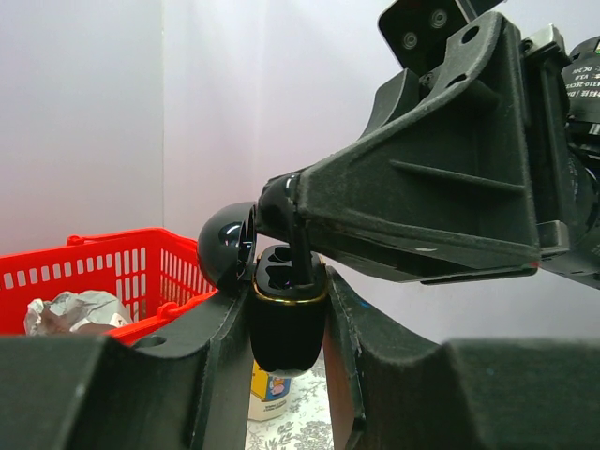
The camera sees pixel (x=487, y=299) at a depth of 62.3 cm.
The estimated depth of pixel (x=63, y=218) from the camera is 66.7 cm.
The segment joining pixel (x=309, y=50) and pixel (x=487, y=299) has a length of 53.2 cm.
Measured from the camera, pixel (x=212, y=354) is 5.9 cm away.
